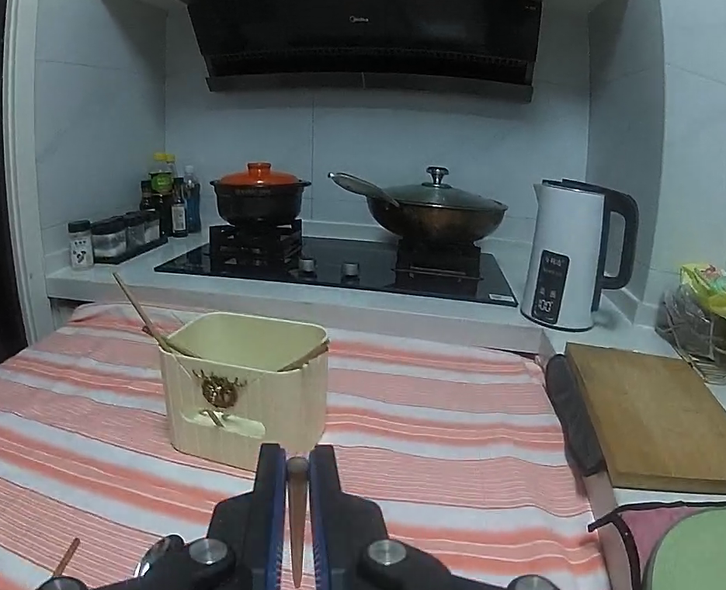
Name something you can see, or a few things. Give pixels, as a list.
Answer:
- spoon [157,557]

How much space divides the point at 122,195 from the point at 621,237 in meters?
1.191

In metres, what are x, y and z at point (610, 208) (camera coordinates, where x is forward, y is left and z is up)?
(0.712, -0.416, 0.148)

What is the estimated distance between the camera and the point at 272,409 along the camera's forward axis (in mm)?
439

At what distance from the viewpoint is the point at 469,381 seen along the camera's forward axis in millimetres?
688

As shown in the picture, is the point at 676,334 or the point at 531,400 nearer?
the point at 531,400

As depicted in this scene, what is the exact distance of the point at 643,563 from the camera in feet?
0.911

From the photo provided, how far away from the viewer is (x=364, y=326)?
815 millimetres

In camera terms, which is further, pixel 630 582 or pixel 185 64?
pixel 185 64

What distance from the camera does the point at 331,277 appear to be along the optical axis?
964 mm

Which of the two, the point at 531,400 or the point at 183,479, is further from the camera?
the point at 531,400

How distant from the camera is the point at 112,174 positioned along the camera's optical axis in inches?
43.62

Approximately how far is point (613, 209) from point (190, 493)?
739mm

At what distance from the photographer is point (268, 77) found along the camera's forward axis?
1.274 metres

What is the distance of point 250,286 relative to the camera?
2.910 feet

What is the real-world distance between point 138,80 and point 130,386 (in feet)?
3.253

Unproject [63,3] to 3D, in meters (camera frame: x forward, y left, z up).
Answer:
(0.793, 0.656, 0.704)

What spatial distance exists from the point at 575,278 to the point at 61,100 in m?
1.120
